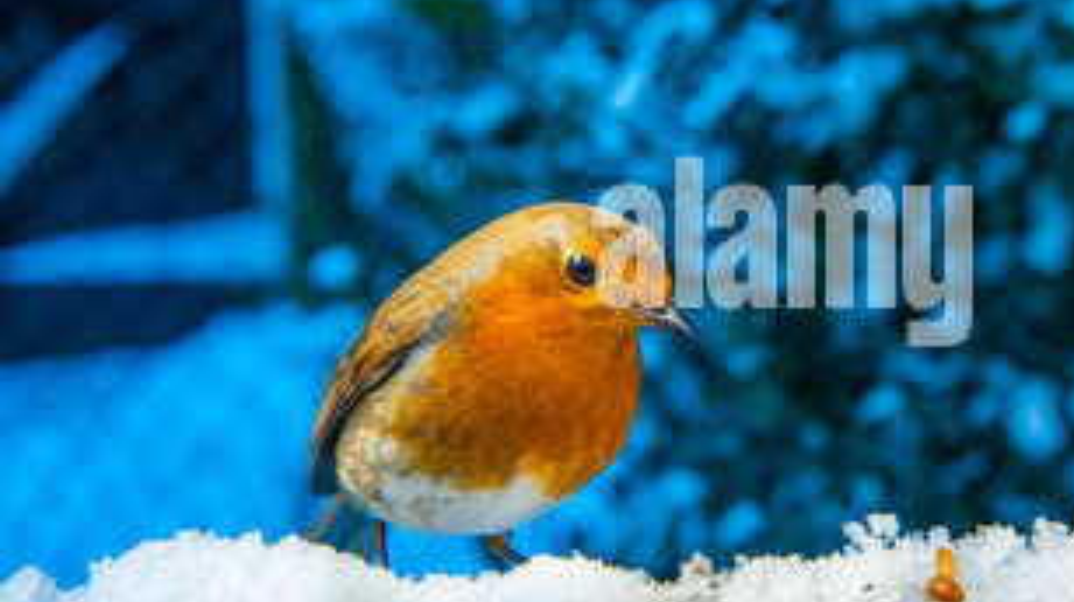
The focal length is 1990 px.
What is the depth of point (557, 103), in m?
0.76
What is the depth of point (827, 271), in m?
0.77
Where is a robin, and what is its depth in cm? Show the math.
Pixel: (491, 383)
Edges: (320, 540), (645, 229)
Size in the image = sqrt((645 - 320)^2 + (540 - 229)^2) = 450 px
True size: about 10.2 cm
Distance from the camera = focal length * true size / size in the image = 1990 * 10.2 / 450 = 45.1 cm
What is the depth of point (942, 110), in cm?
80.4
